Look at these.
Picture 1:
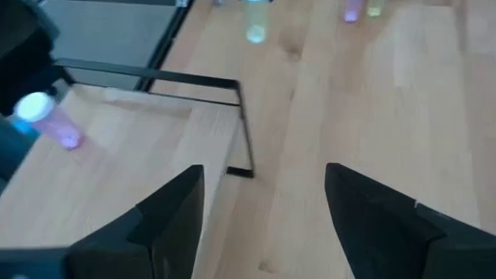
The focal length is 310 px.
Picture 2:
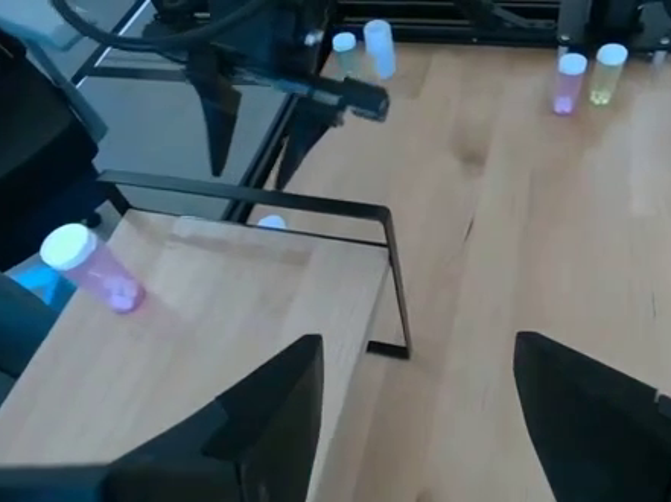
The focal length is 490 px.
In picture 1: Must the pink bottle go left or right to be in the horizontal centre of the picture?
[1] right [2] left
[1] right
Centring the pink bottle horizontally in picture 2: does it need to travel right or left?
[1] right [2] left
[1] right
